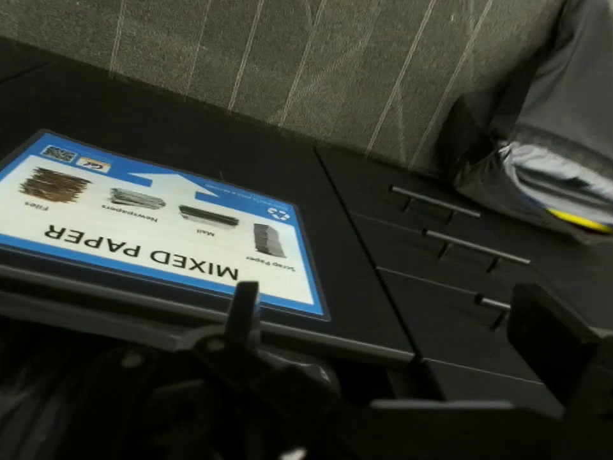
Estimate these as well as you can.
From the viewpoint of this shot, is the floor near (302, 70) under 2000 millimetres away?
Yes.
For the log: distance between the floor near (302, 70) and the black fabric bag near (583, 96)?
Roughly 560 millimetres.
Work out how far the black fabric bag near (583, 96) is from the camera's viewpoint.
940 millimetres or so.
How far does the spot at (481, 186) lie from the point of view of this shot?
872 millimetres or so.
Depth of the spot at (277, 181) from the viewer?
It's about 619 millimetres away.
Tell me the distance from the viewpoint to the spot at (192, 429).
114 millimetres.
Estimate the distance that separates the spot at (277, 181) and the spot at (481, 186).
Roughly 442 millimetres.
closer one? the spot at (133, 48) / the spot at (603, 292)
The spot at (603, 292) is in front.
